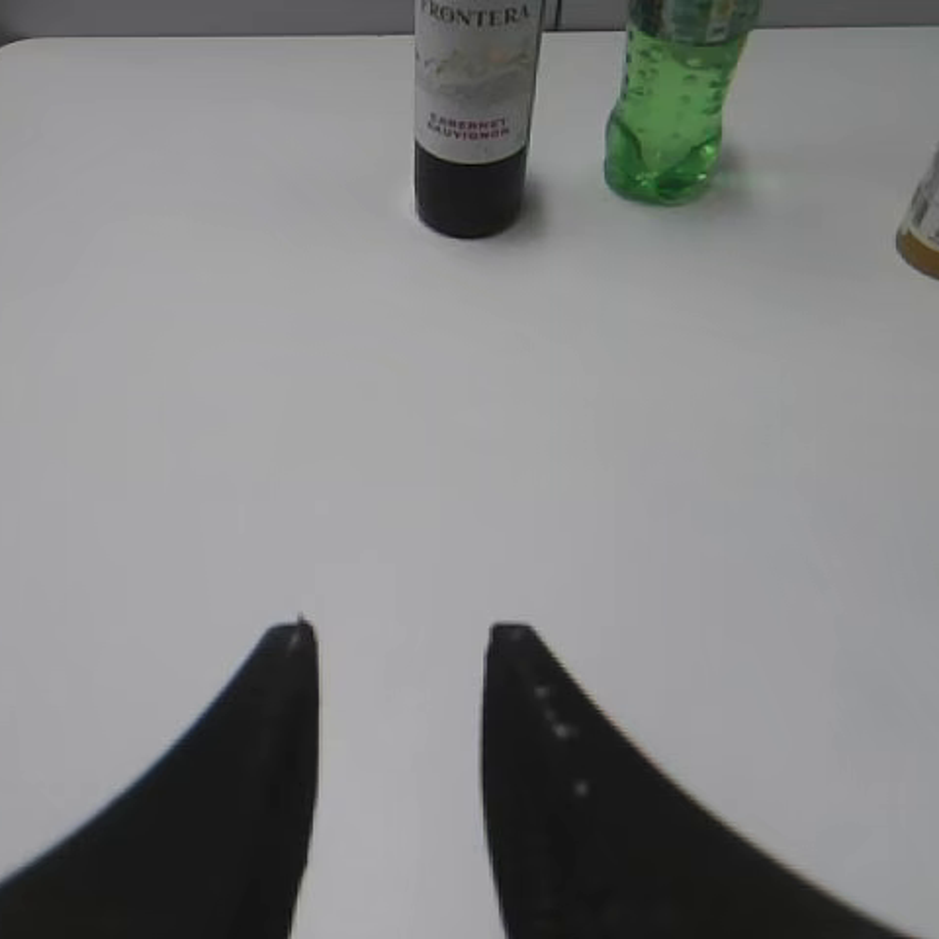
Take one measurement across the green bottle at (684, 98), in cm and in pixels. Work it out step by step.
Physical span ≈ 5.8 cm
Opposite edges: (619, 87), (723, 106)
Apparent span = √((723 - 619)² + (106 - 87)²) = 106 px
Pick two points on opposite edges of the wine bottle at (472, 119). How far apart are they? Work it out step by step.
Physical span ≈ 6.3 cm
Opposite edges: (413, 118), (531, 120)
Apparent span = √((531 - 413)² + (120 - 118)²) = 118 px
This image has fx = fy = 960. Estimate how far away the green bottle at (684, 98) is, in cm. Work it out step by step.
Distance from the camera = focal length · physical span / apparent span = 960 · 5.8 / 106 = 52.5 cm
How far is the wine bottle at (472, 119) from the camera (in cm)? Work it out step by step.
Distance from the camera = focal length · physical span / apparent span = 960 · 6.3 / 118 = 51.3 cm
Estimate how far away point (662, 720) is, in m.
0.37
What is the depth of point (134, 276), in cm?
55.3
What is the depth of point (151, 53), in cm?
71.9
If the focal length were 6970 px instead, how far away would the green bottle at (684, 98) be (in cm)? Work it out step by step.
Distance from the camera = focal length · physical span / apparent span = 6970 · 5.8 / 106 = 381.4 cm
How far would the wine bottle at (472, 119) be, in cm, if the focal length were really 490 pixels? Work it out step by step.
Distance from the camera = focal length · physical span / apparent span = 490 · 6.3 / 118 = 26.2 cm
